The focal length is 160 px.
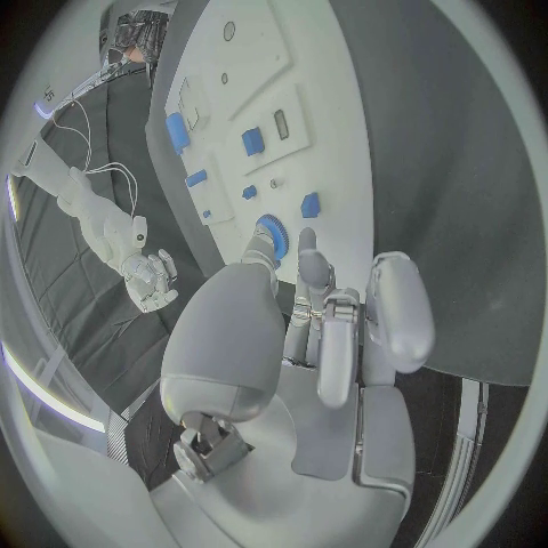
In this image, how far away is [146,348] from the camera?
92.2 centimetres

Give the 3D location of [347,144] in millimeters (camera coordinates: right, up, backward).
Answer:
(63, 93, -110)

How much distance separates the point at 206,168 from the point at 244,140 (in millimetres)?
142

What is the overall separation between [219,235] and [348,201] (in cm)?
32.2

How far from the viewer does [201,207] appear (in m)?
0.33

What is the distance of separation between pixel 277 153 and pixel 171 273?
26.5 centimetres

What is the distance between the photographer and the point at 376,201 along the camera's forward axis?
0.12 metres

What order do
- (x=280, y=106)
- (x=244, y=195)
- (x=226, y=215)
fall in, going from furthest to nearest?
(x=226, y=215) > (x=244, y=195) > (x=280, y=106)

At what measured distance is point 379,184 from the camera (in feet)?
0.37

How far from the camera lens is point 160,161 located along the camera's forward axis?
16.67 inches

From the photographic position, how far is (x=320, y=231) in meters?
0.18

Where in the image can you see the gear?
[275,232]

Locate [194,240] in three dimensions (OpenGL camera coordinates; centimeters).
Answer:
(-32.7, 11.1, -56.3)

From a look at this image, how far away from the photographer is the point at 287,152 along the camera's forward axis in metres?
0.14

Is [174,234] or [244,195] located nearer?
[244,195]

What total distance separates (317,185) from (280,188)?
5.4 cm

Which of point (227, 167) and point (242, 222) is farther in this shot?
point (242, 222)

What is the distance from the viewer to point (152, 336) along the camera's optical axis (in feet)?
3.19
